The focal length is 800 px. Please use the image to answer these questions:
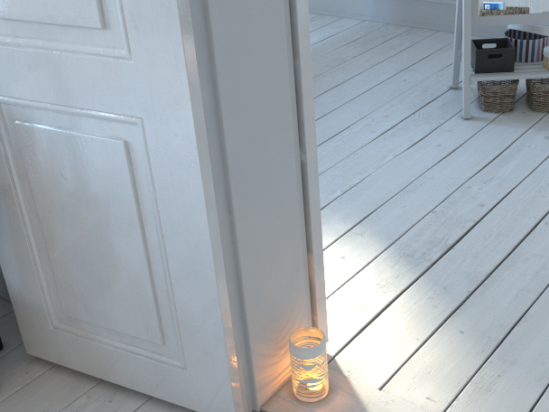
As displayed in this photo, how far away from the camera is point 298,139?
5.93 ft

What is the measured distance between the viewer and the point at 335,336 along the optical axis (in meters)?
2.16

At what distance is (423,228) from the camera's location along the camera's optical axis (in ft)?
8.62

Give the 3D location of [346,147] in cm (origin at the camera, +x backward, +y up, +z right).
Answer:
(-325, 24, 29)

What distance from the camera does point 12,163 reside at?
1840 mm

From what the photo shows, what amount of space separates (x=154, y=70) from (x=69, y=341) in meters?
0.86

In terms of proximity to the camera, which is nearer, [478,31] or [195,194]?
[195,194]

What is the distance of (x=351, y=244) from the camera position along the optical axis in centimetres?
258

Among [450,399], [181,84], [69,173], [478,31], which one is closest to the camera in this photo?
[181,84]

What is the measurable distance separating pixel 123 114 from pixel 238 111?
23cm

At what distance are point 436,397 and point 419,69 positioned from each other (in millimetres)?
2421

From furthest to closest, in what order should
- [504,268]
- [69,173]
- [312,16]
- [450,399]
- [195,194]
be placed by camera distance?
[312,16] → [504,268] → [450,399] → [69,173] → [195,194]

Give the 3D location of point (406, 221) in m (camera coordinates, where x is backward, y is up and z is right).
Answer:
(-2.67, -0.05, 0.45)

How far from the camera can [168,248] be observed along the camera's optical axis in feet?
5.58

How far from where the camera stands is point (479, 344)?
81.6 inches

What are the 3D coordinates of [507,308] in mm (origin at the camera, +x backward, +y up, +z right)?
(-2202, -287, 651)

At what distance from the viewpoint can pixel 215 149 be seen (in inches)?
62.8

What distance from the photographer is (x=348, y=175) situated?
302 cm

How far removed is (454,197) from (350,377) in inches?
40.1

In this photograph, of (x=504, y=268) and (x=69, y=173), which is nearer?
(x=69, y=173)

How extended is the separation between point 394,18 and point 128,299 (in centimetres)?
337

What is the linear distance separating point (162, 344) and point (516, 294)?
3.40 ft

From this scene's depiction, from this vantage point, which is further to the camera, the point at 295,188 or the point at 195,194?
the point at 295,188
